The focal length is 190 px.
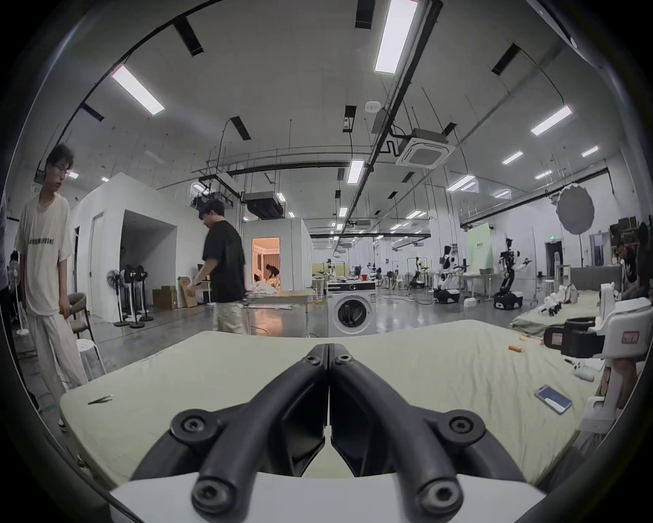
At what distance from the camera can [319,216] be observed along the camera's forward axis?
30.783ft

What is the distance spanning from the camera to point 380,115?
4.334 metres

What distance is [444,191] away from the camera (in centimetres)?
667.7

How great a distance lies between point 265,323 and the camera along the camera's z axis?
140.45 inches

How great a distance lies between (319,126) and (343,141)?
42.78 inches

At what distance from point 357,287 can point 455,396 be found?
1836 millimetres

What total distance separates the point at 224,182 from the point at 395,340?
518.9cm

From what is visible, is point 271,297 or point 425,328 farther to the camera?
point 271,297

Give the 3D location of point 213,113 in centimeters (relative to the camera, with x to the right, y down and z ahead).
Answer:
(-318.6, -413.5, 370.2)

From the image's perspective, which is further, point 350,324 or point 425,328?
point 350,324

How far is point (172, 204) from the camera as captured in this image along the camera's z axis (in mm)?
4157

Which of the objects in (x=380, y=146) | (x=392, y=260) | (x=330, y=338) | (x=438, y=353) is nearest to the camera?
(x=438, y=353)

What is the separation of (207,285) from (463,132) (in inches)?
382.60

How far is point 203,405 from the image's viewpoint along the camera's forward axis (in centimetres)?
40.0

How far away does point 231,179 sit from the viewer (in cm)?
438.4

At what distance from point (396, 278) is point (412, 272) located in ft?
3.051

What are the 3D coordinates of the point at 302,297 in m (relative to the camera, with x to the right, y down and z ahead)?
(-0.287, 0.416, 2.217)

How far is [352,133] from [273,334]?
19.908 feet

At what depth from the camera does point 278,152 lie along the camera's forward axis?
611.6cm

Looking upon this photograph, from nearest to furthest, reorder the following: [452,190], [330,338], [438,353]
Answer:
[438,353], [330,338], [452,190]

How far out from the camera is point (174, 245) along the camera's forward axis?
4.363 metres

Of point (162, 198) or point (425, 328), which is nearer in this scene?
point (425, 328)

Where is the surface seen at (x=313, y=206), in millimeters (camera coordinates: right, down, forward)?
(-669, -2796, 9412)
